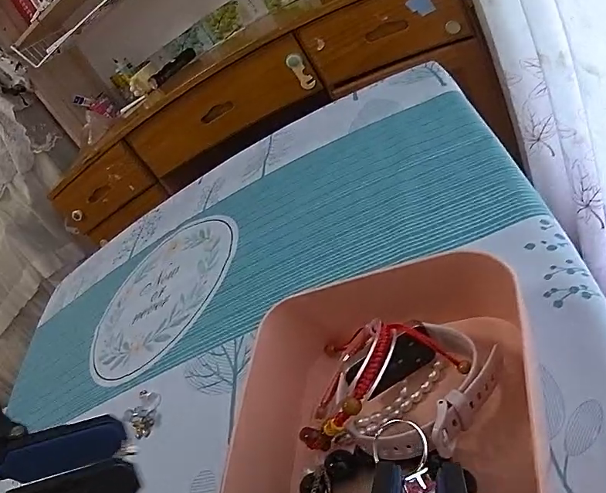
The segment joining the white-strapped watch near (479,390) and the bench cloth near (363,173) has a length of 262 mm.
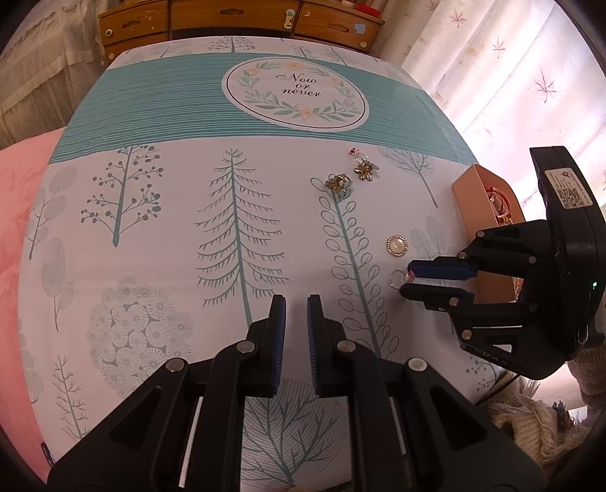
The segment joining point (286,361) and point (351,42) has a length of 1101 mm.
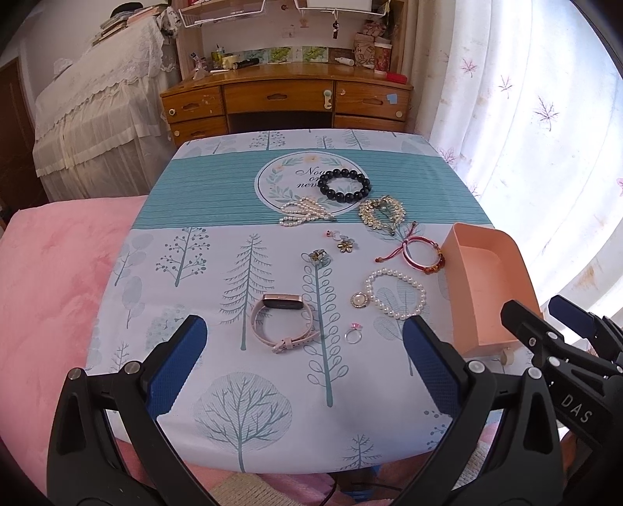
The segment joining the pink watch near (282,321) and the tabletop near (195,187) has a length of 318 mm.
